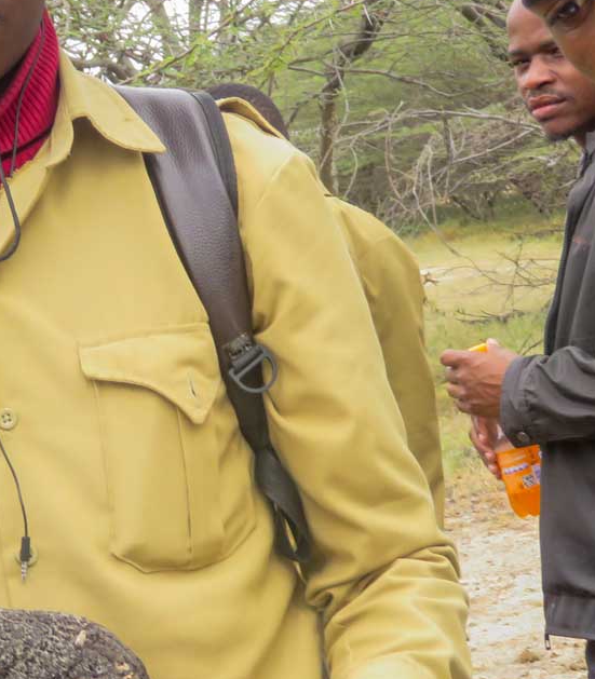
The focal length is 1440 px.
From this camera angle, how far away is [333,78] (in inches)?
351

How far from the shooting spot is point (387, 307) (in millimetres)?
3702

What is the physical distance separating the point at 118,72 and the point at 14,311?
18.8 ft

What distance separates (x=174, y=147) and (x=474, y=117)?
7.28 meters

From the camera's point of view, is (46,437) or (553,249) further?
(553,249)

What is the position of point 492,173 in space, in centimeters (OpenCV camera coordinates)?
(137, -116, 1012)

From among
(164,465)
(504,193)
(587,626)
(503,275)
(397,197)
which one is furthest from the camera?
(503,275)

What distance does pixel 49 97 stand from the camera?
8.04ft

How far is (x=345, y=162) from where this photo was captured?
11307 mm

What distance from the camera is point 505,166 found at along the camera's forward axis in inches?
397

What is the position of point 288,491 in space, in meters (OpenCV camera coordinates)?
(-0.01, 0.25, 2.37)

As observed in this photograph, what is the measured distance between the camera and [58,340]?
7.42 feet

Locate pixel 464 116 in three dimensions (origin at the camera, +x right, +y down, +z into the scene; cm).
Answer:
(108, -144, 933)

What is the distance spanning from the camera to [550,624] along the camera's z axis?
152 inches

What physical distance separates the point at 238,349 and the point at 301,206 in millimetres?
262

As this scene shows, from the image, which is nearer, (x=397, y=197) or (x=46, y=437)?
(x=46, y=437)

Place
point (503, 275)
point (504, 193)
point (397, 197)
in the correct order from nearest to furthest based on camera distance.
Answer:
point (397, 197)
point (504, 193)
point (503, 275)

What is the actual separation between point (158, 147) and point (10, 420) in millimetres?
508

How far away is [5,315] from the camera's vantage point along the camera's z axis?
2.29m

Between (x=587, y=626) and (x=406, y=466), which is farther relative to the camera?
(x=587, y=626)

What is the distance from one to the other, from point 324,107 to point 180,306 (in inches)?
276

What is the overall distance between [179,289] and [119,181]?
22 centimetres

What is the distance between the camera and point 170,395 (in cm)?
222
